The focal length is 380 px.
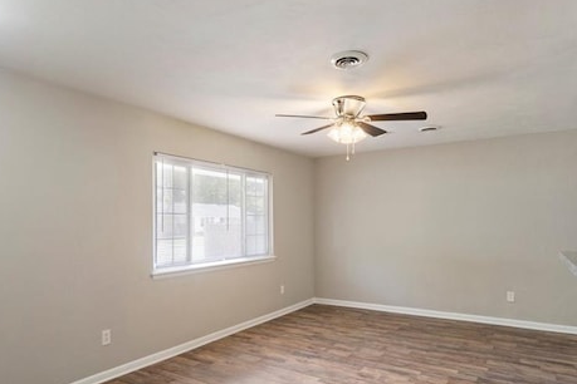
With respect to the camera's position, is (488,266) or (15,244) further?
(488,266)

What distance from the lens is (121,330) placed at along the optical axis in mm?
3210

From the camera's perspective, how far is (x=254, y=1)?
6.09ft

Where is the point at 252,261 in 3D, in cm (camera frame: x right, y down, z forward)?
(-48, 91, 483)

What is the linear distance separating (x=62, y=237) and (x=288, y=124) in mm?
2407

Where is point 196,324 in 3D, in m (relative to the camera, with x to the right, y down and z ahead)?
(-0.99, 1.42, 3.96)

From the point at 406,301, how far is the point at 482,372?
2.11m

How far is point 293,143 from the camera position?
16.9ft

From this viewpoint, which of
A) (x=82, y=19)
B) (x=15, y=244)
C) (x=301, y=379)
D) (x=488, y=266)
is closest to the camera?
(x=82, y=19)

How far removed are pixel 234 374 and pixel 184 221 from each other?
1.62 metres

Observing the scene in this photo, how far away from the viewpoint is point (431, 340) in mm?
4179

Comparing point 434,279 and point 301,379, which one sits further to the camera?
point 434,279

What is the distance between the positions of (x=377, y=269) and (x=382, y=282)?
8.4 inches

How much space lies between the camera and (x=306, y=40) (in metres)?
2.26

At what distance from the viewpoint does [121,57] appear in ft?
7.96

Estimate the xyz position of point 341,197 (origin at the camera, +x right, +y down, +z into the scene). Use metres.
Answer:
(0.83, 0.10, 6.05)

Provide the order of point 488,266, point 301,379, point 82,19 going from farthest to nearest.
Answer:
1. point 488,266
2. point 301,379
3. point 82,19

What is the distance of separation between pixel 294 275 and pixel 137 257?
282cm

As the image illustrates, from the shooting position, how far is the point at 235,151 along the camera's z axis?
15.3 ft

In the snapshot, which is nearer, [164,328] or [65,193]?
[65,193]

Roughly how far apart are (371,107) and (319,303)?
11.8ft

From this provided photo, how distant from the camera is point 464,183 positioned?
5.13 m

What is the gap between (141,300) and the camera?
3403mm
